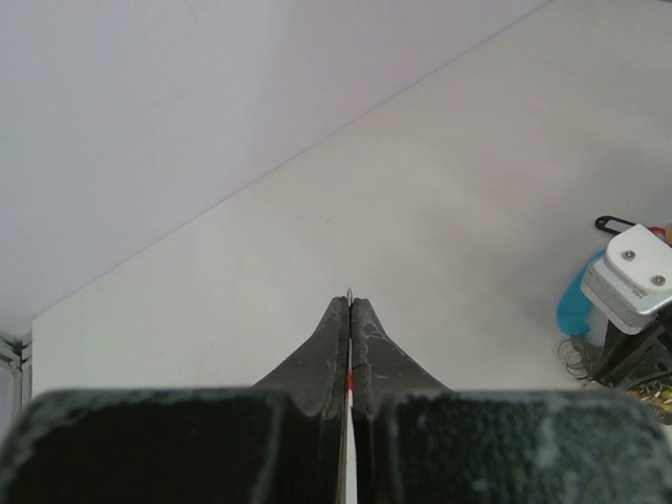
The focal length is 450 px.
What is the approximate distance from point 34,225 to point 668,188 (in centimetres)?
77.8

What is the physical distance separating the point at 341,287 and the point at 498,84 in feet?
1.373

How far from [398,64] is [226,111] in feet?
0.952

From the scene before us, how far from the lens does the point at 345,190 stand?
0.648 metres

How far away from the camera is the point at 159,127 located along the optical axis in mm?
622

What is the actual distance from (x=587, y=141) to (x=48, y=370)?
2.490ft

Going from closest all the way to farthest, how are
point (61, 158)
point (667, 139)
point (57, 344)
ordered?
point (667, 139) → point (61, 158) → point (57, 344)

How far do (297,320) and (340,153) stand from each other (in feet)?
0.977

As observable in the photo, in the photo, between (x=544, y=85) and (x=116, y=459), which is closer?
(x=116, y=459)

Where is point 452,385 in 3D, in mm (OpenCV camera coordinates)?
(109, 125, 418)

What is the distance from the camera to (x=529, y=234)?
49.7cm

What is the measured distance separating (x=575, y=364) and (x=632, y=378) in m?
0.059

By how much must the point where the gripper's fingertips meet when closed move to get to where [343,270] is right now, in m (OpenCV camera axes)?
(0.005, 0.004, 0.405)

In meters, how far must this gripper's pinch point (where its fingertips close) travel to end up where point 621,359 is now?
0.281

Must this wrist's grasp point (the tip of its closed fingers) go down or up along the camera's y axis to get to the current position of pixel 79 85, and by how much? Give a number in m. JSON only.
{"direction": "up", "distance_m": 0.217}

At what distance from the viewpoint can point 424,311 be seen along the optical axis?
1.571 ft

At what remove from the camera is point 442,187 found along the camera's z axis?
1.932 ft

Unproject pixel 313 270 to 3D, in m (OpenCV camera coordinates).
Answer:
(-0.027, 0.023, 0.571)

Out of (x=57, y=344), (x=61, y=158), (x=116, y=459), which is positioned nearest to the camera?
(x=116, y=459)

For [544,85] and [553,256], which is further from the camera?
[544,85]

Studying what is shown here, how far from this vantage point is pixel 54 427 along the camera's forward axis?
3.3 cm

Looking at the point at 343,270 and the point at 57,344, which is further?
the point at 57,344

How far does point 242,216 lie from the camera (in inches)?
27.00

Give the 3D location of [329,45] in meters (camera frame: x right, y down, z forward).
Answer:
(-0.009, -0.302, 0.665)

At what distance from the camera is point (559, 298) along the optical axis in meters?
0.437

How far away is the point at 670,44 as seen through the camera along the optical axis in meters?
0.624

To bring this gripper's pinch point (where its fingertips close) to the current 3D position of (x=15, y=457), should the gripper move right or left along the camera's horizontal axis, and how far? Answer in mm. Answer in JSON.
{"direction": "left", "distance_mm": 27}
